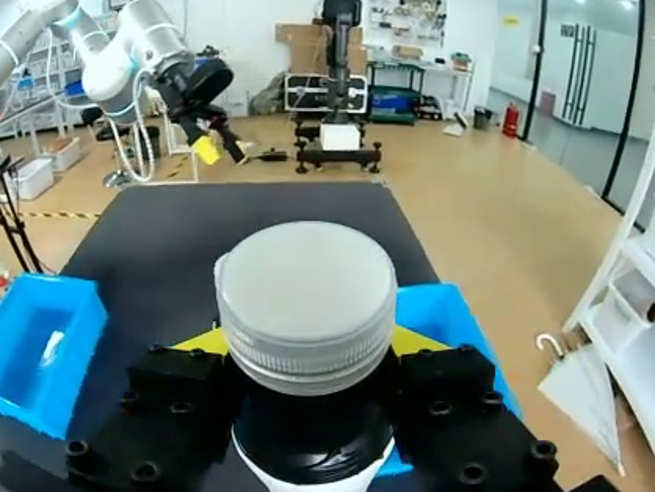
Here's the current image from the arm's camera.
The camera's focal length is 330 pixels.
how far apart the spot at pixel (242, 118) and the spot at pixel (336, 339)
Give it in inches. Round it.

Approx. 158 in

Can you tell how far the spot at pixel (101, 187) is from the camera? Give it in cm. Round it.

Approx. 217 cm

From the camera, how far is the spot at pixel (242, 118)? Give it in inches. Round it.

Approx. 144 in

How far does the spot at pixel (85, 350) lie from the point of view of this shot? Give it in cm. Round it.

Approx. 34 cm

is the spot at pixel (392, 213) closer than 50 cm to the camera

No

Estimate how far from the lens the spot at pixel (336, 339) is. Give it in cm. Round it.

Approx. 7 cm

